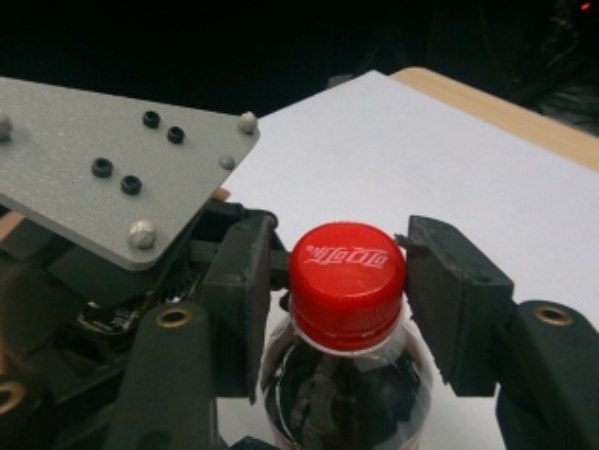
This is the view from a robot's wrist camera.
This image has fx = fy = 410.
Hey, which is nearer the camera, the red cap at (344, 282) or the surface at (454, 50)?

the red cap at (344, 282)

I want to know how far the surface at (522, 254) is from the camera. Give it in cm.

35 cm

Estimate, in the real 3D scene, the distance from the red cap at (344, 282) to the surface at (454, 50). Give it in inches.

60 in

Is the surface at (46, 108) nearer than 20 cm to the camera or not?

yes

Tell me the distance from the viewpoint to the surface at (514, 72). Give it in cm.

140 cm

